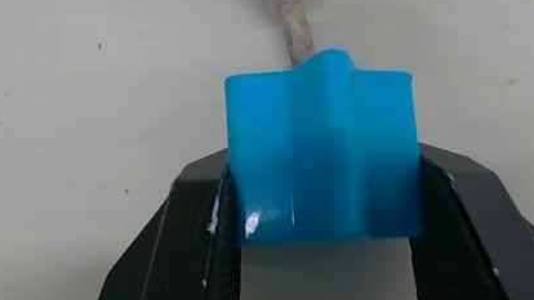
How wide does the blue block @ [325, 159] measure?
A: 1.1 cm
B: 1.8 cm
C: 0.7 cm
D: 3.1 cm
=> D
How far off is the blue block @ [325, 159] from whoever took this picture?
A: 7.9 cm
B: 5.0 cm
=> A
